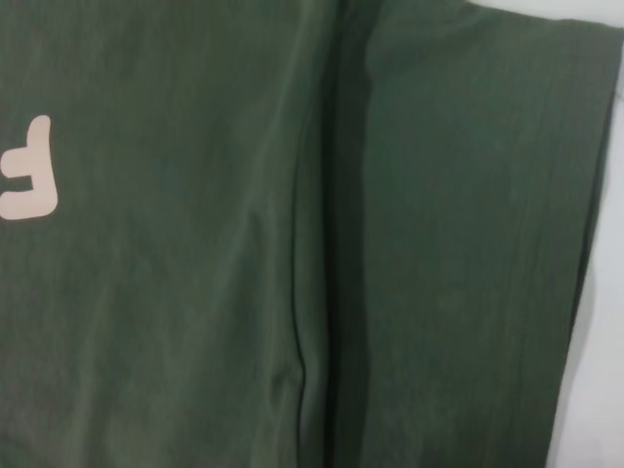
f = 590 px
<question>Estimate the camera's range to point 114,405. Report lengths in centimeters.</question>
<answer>24.8</answer>
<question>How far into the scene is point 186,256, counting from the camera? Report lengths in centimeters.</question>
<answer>24.7</answer>
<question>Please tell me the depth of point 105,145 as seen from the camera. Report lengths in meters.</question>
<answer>0.268</answer>
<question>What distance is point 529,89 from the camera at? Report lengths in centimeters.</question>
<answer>21.0</answer>
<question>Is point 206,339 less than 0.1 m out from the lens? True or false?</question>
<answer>false</answer>
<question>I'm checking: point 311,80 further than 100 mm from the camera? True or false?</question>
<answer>true</answer>
